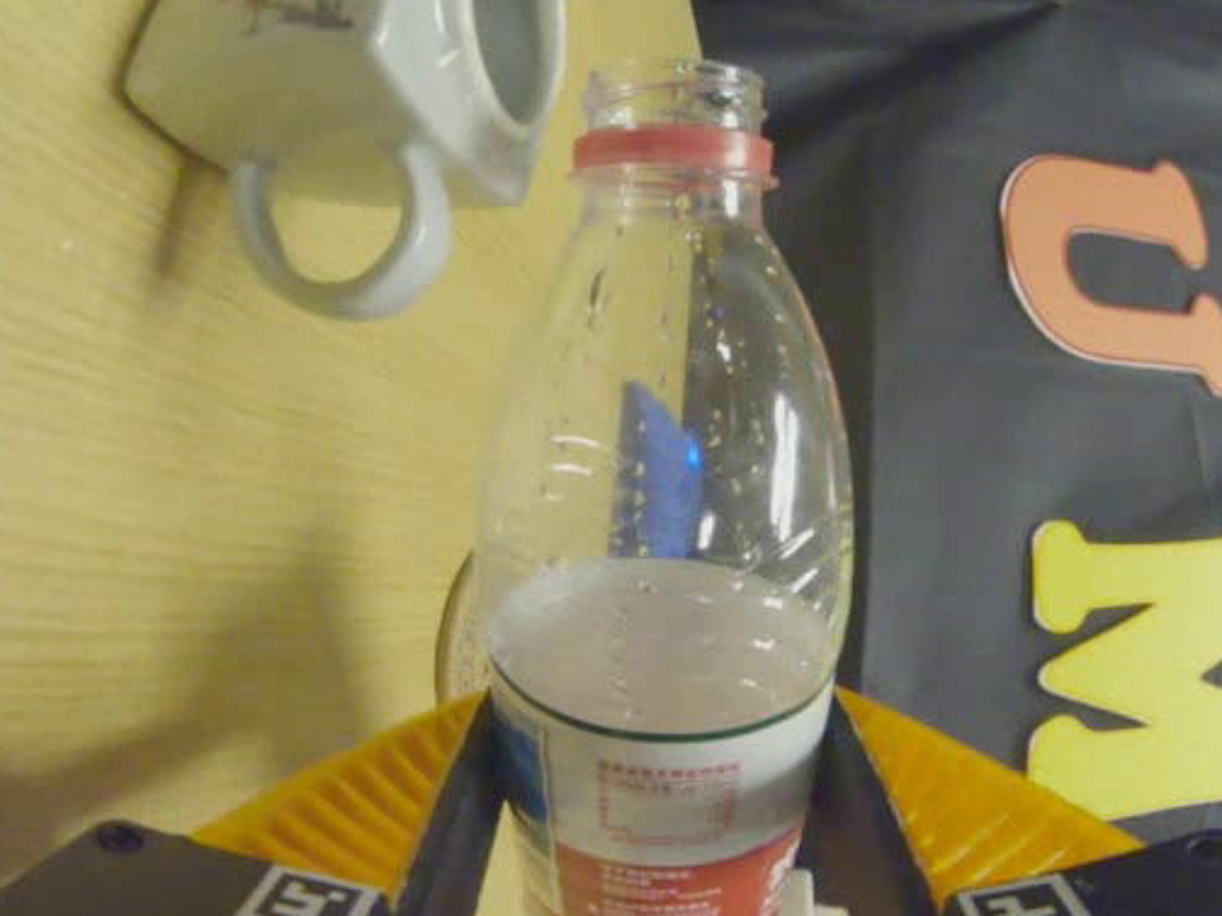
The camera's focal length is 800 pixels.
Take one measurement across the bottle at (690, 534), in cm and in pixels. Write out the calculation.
Real size ~ 5.7 cm
Edge pixels: (481, 514), (851, 551)
Apparent size = sqrt((851 - 481)**2 + (551 - 514)**2) = 372 px
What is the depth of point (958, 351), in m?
0.733
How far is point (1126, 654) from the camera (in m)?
0.608
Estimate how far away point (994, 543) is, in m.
0.678
